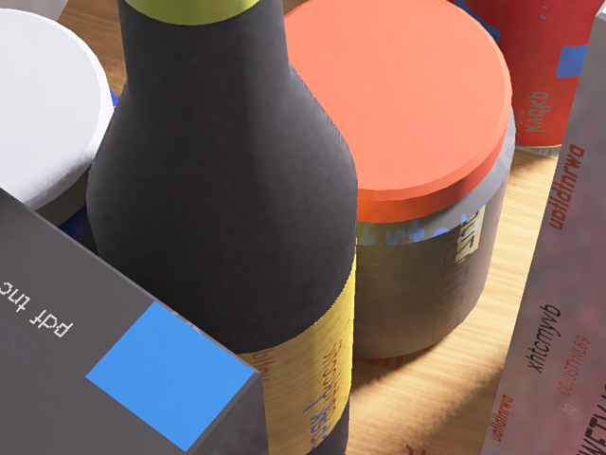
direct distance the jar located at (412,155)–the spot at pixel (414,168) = 0.4 cm.
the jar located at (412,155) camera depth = 36.5 cm.
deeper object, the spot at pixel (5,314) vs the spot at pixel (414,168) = The spot at pixel (414,168).
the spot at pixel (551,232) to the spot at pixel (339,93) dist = 9.9 cm.
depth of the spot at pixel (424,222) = 37.4 cm.
